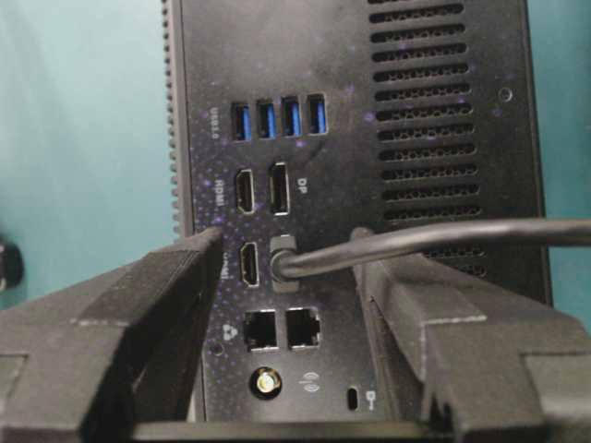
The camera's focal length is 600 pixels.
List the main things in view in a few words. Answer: Black computer, ports, grey cable, gripper fingers, teal surface.
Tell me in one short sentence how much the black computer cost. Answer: I can't tell what the computer cost from this photo.
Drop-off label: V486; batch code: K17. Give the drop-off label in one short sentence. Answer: The drop-off label is V486.
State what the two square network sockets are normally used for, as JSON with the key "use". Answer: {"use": "connecting the computer to a wired network"}
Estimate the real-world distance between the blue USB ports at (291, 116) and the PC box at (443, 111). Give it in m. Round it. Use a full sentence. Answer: The blue USB ports at (291, 116) and the PC box at (443, 111) sit about 0.05 m from each other.
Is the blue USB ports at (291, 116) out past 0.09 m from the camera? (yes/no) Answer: yes
